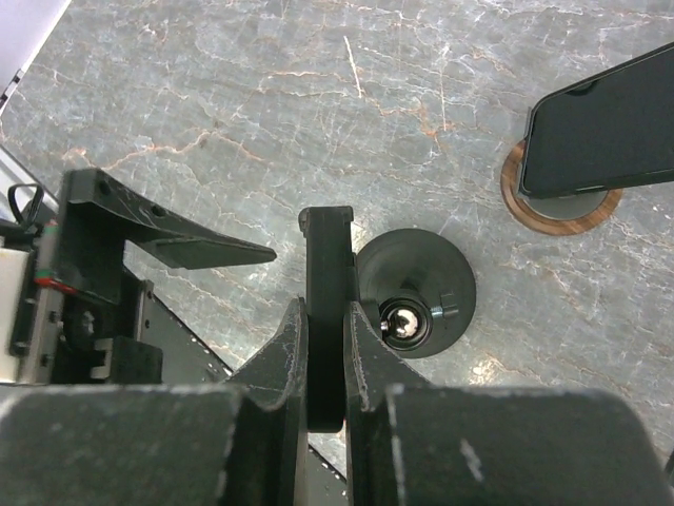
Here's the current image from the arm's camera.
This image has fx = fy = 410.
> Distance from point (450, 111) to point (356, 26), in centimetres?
13.2
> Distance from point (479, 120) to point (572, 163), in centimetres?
12.8
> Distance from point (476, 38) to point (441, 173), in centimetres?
13.1
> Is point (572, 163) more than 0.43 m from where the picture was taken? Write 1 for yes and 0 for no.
0
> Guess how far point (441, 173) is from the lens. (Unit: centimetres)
37.3
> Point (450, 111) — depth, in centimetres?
37.6
